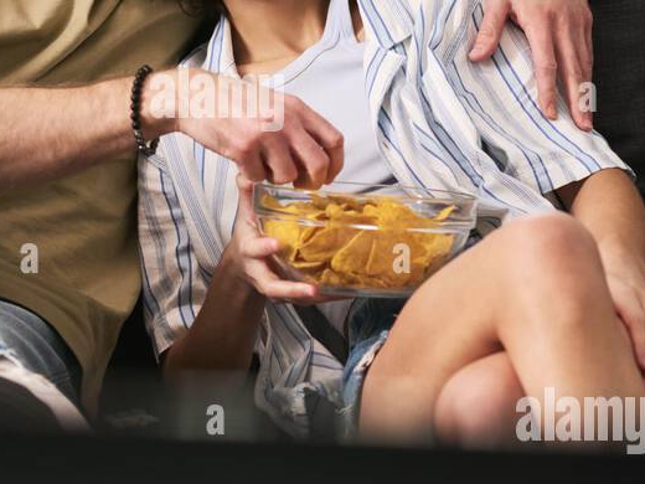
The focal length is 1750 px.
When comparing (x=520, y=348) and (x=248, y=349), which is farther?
(x=248, y=349)

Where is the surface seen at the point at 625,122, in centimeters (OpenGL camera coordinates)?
(33, 13, -190)

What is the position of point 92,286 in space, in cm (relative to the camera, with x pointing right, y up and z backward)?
(-23, -4, -176)

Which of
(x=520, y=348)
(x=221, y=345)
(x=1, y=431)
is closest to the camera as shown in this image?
(x=1, y=431)

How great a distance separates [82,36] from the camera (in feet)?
5.86

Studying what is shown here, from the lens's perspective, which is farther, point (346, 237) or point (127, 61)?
point (127, 61)

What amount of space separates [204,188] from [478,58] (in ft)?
0.99

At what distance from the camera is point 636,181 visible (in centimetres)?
192

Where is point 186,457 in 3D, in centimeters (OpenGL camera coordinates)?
(-7, -11, -90)

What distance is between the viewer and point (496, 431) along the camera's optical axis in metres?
1.37

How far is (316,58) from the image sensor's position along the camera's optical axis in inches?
69.8

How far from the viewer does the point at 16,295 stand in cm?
168

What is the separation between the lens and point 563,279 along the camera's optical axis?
53.5 inches

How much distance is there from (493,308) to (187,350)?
1.34 ft

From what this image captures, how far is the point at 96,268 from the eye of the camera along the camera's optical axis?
178 centimetres

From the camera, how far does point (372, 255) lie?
1.47 m

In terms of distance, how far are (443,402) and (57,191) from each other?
0.53 metres

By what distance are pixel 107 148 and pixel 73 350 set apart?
0.21m

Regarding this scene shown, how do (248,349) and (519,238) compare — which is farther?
(248,349)

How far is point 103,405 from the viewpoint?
1722 mm

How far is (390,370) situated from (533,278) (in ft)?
0.61

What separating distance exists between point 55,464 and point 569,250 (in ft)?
1.89

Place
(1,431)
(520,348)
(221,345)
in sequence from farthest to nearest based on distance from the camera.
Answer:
(221,345) > (520,348) > (1,431)
